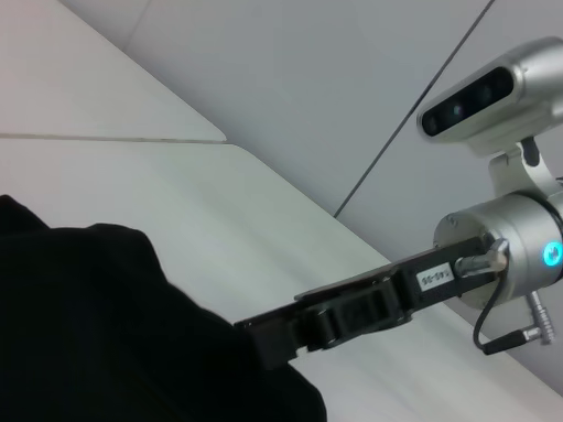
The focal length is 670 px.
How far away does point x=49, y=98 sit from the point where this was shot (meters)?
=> 0.601 m
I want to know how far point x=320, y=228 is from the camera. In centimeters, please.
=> 76.3 cm
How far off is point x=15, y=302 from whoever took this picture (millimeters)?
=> 318 mm
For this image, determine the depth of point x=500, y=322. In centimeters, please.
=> 80.9 cm
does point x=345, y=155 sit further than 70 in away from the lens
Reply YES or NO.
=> NO
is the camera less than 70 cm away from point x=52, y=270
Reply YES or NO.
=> YES
